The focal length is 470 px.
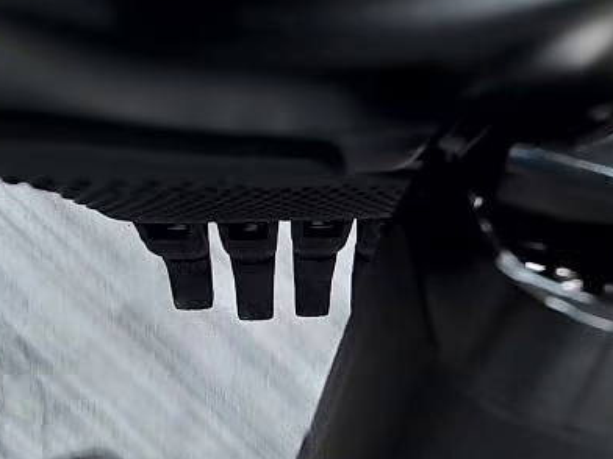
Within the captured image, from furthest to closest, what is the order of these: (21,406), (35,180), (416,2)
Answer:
(21,406) → (35,180) → (416,2)

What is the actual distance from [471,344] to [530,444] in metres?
0.01

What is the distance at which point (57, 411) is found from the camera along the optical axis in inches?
22.96

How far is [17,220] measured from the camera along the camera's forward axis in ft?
2.03

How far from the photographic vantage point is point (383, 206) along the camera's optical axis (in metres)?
0.09

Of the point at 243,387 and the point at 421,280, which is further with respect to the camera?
the point at 243,387

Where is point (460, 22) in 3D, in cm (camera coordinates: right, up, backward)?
(1.6, 2.1, -5.1)

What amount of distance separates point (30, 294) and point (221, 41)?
0.67 m

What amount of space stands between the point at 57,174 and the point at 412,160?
5.1cm

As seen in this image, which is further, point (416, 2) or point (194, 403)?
point (194, 403)

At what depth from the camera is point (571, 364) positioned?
0.06 metres

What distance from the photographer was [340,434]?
83 mm

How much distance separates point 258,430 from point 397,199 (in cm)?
64.2

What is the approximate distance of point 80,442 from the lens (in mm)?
581

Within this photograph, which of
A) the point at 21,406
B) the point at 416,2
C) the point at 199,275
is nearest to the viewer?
the point at 416,2

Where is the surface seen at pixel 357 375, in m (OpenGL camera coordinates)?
(0.009, -0.026, -0.082)

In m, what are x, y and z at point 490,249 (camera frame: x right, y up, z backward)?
(0.024, -0.003, -0.061)

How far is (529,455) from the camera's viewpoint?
0.06 m

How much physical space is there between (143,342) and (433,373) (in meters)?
0.63

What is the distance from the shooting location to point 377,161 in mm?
66

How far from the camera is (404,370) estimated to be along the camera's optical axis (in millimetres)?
72

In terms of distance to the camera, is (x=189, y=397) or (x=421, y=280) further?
(x=189, y=397)
